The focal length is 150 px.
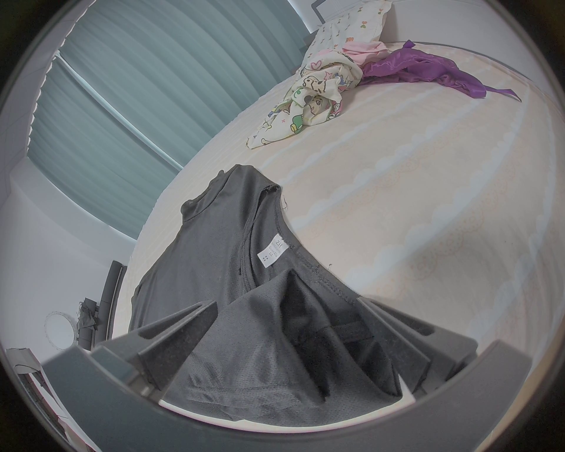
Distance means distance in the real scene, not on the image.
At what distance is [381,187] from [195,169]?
80.2cm

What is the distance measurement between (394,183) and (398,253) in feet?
0.22

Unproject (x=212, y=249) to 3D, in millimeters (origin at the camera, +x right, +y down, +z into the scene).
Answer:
(-103, 34, 213)

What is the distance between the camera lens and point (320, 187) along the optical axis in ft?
0.54

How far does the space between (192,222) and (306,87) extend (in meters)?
0.34

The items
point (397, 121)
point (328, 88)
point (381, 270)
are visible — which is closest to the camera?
point (381, 270)

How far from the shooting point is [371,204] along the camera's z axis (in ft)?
0.40

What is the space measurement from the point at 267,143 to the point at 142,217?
2.29 meters

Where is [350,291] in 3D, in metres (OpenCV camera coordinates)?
(0.048, 0.046, 0.098)

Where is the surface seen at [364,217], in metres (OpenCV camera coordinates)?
(0.071, -0.007, 0.121)

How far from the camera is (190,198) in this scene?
0.44 meters

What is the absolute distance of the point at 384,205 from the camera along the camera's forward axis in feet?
0.38

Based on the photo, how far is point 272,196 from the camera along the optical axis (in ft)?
0.64

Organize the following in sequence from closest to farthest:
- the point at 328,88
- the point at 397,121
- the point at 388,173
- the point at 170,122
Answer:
the point at 388,173
the point at 397,121
the point at 328,88
the point at 170,122

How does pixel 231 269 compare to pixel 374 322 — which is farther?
pixel 231 269

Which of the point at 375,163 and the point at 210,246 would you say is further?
the point at 210,246

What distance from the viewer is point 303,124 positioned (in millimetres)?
253

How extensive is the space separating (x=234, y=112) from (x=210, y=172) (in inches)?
45.18

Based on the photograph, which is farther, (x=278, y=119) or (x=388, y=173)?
(x=278, y=119)

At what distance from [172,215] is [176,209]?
0.03 metres

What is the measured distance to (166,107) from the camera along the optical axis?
93.1 cm

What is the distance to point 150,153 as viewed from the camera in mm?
1156

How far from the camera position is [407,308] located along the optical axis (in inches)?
2.87
